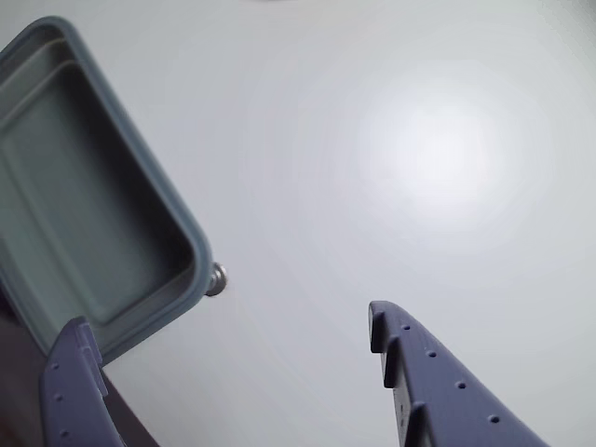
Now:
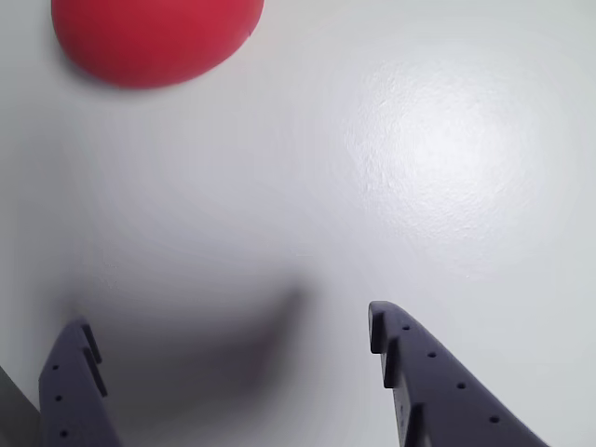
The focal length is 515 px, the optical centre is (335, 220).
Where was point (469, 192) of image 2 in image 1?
[442, 91]
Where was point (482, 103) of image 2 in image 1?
[450, 51]
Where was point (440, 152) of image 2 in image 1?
[427, 71]
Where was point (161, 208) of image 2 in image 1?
[279, 83]
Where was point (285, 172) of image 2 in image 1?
[347, 72]
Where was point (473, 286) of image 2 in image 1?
[444, 139]
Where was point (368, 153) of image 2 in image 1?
[390, 68]
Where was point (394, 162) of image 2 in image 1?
[403, 73]
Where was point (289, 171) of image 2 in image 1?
[349, 72]
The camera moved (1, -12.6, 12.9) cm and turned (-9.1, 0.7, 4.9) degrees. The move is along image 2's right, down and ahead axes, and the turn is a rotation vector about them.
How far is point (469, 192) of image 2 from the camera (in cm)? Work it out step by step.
Same point in image 1: (442, 91)
Lens distortion: too large to triangulate
Depth ≈ 16.7 cm
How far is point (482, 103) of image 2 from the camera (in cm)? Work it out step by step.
Same point in image 1: (450, 51)
Lens distortion: too large to triangulate
Depth ≈ 16.4 cm
